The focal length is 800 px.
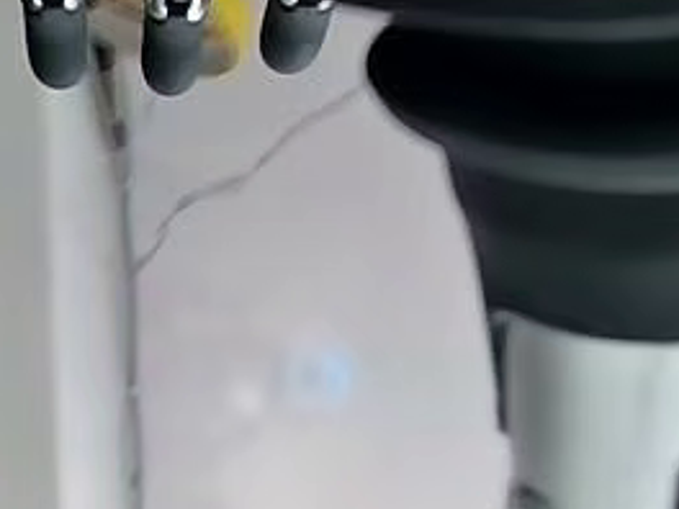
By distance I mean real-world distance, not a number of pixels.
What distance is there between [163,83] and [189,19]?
0.055 feet

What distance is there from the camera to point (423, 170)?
0.820m

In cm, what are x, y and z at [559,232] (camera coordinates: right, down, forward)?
(2.4, -0.2, 9.7)

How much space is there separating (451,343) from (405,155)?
0.187 m

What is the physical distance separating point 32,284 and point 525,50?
0.598ft

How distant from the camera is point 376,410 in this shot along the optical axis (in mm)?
784

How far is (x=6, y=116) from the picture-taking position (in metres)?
0.221

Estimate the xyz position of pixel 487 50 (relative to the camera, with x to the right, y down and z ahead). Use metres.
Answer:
(0.011, -0.016, 0.069)

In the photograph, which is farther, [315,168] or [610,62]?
[315,168]

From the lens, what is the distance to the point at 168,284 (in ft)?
2.479

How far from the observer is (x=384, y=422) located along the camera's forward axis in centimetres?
78.4

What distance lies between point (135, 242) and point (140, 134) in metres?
0.106

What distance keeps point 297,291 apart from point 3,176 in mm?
568

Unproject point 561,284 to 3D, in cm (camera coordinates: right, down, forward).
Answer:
(2.6, 0.4, 10.5)

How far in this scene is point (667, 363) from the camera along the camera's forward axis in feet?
0.368

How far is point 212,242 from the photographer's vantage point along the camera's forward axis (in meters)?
0.769

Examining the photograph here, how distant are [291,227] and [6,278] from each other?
1.883 feet

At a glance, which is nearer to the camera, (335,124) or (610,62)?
(610,62)

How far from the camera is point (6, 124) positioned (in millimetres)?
221

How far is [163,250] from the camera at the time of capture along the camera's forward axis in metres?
0.758

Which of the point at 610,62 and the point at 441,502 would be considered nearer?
the point at 610,62
